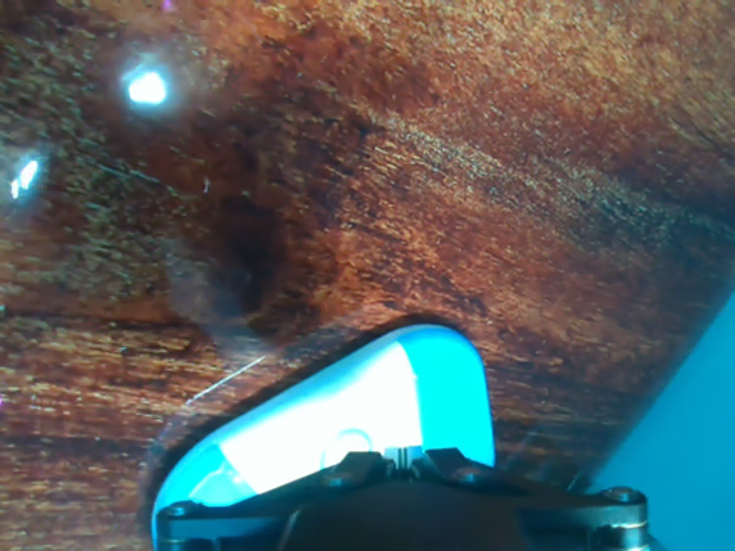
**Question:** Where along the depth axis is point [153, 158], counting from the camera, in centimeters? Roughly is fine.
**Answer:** About 24 centimeters

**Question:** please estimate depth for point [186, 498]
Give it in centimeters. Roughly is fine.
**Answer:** About 29 centimeters

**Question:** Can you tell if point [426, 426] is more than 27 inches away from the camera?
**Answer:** No

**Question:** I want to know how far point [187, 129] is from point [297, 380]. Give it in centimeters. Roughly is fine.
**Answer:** About 13 centimeters

